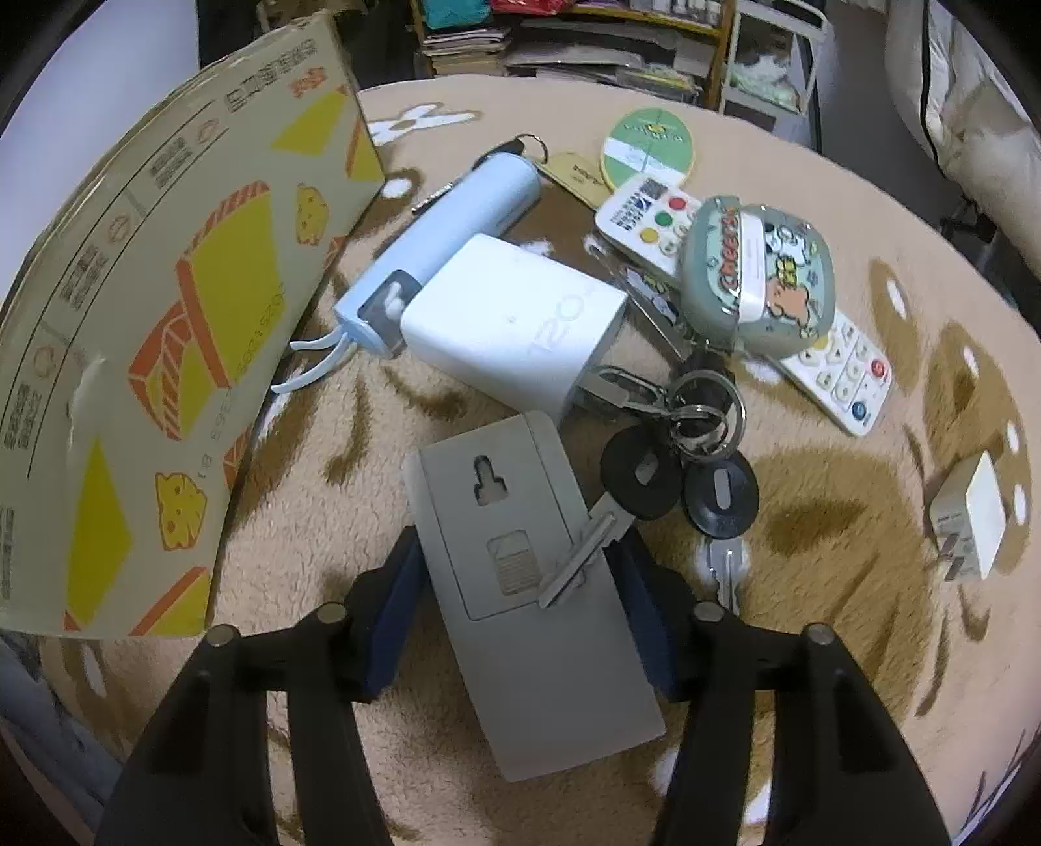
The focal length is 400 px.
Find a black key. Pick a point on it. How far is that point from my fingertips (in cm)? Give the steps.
Where the fingertips would meet: pixel (523, 542), depth ≈ 12.9 cm
Black key: pixel (641, 474), depth ≈ 11.6 cm
Forward = object depth - fingertip depth = 11.6 - 12.9 = -1.3 cm
Right of the fingertips ≈ 3.5 cm
Down from the fingertips ≈ -2.4 cm
Total distance = √(forward² + right² + down²) = √((-1.3)² + 3.5² + (-2.4)²) = 4.4 cm
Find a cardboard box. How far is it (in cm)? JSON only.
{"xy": [233, 224], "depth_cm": 9.6}
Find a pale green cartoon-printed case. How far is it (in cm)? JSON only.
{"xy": [797, 315], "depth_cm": 10.2}
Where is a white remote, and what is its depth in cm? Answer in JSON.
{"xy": [645, 218], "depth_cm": 14.3}
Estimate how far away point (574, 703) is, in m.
0.087
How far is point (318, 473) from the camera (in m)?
0.131
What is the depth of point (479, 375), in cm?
12.7
